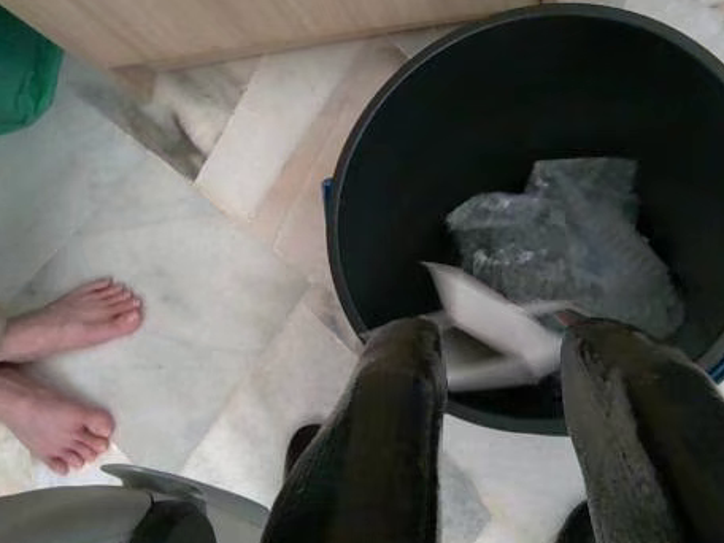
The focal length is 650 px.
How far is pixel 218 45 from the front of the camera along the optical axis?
0.786 meters

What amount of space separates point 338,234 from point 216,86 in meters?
0.509

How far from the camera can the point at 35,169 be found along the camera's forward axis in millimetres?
975

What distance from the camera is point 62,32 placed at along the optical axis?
30.33 inches

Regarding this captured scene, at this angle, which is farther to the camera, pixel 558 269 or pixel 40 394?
pixel 40 394

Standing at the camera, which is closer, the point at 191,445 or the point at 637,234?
the point at 637,234

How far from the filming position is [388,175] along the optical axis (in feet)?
1.689

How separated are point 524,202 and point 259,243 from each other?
1.135 feet

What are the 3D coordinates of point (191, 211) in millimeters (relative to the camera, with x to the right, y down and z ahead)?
(-223, -77, 858)

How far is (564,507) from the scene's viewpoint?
2.024 ft

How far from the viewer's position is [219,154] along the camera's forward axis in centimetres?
86.3

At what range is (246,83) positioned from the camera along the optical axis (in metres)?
0.872

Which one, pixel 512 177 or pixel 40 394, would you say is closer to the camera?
pixel 512 177

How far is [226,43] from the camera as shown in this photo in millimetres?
781

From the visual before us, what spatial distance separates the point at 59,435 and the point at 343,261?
54.5cm

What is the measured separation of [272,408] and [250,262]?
183mm

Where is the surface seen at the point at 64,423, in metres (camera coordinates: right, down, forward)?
(-0.370, 0.189, 0.819)

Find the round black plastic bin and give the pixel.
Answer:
(556,205)
